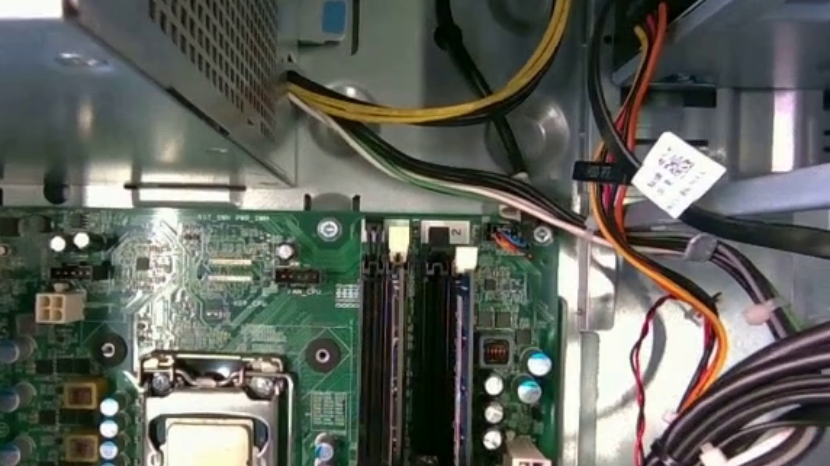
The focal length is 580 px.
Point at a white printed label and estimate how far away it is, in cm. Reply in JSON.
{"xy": [676, 174], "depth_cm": 11.7}
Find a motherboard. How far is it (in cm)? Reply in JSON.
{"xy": [138, 385], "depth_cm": 19.8}
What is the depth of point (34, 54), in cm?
6.8
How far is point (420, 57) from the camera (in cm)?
20.6
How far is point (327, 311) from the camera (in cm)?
19.8
